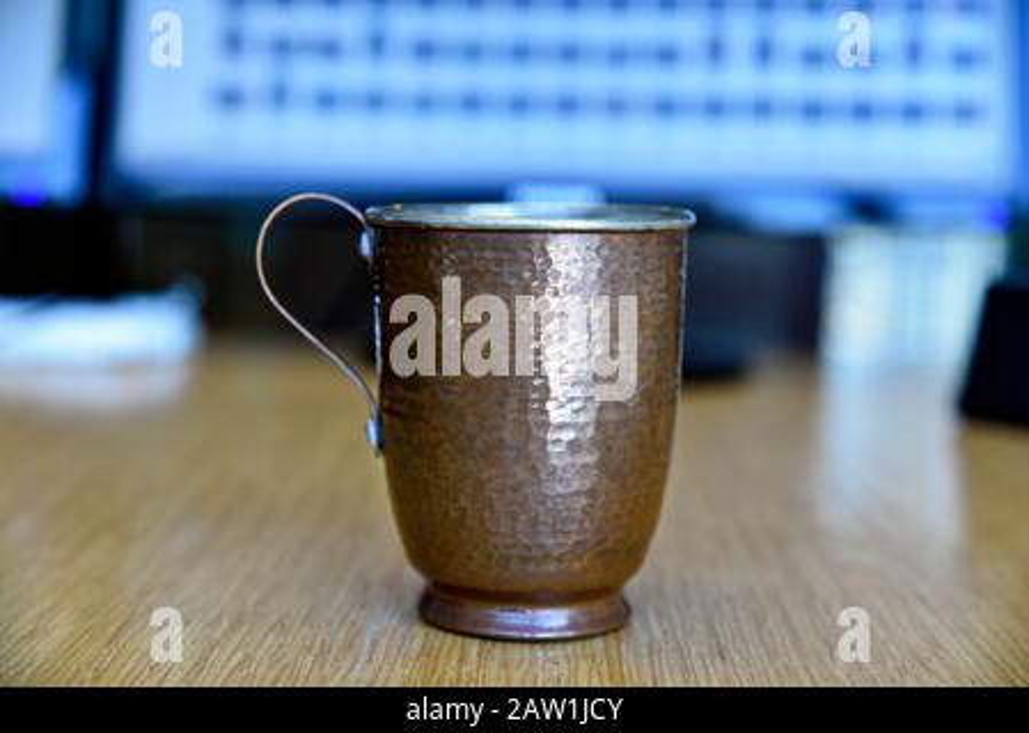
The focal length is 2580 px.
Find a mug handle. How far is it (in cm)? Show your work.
Position in the image: (301, 328)
Endpoints: (294, 195), (376, 454)
Size in pixels = sqrt((376 - 294)^2 + (454 - 195)^2) = 272 px
Physical size: about 6.8 cm
Distance from the camera = focal length * physical size / size in pixels = 2580 * 6.8 / 272 = 64.5 cm
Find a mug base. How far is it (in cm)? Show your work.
Position in the image: (523, 615)
Endpoints: (420, 610), (626, 619)
Size in pixels = sqrt((626 - 420)^2 + (619 - 610)^2) = 206 px
Physical size: about 5.0 cm
Distance from the camera = focal length * physical size / size in pixels = 2580 * 5.0 / 206 = 62.6 cm
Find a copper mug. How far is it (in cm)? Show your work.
Position in the image: (532, 424)
Endpoints: (505, 205), (542, 635)
Size in pixels = sqrt((542 - 505)^2 + (635 - 205)^2) = 432 px
Physical size: about 10.4 cm
Distance from the camera = focal length * physical size / size in pixels = 2580 * 10.4 / 432 = 62.1 cm
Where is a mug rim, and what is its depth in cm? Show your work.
Position in the image: (535, 216)
Endpoints: (367, 216), (695, 218)
Size in pixels = sqrt((695 - 367)^2 + (218 - 216)^2) = 328 px
Physical size: about 7.8 cm
Distance from the camera = focal length * physical size / size in pixels = 2580 * 7.8 / 328 = 61.4 cm
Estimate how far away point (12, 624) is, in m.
0.642
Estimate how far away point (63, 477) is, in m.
0.836
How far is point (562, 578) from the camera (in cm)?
62.5
